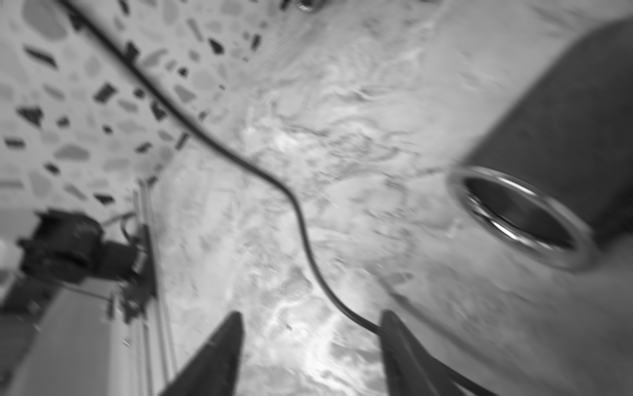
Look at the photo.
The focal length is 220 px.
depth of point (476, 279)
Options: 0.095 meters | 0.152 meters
0.152 meters
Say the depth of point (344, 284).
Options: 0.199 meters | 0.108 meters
0.199 meters
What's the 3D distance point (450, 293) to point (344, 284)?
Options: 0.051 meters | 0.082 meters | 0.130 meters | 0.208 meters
0.082 meters
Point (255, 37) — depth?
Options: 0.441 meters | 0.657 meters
0.657 meters
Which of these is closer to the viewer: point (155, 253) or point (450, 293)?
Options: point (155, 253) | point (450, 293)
point (450, 293)
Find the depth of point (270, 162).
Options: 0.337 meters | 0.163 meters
0.337 meters
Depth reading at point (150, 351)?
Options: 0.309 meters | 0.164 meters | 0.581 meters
0.309 meters
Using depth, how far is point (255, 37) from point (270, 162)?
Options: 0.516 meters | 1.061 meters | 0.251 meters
0.516 meters
